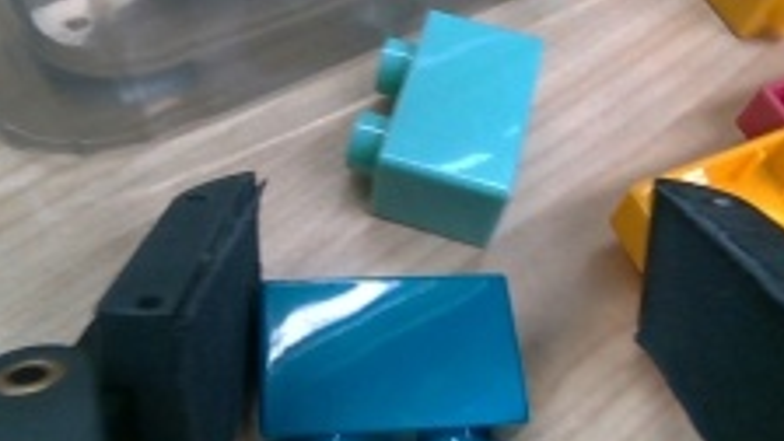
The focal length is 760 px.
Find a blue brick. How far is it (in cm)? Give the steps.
Location: (390, 358)
Opposite edges: (262, 391), (521, 382)
Apparent size = √((521 − 262)² + (391 − 382)²) = 259 px
Actual size ≈ 3.0 cm
Distance = focal length × actual size ÷ apparent size = 760 × 3.0 ÷ 259 = 8.8 cm
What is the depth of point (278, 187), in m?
0.120
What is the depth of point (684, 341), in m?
0.081
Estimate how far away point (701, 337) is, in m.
0.078
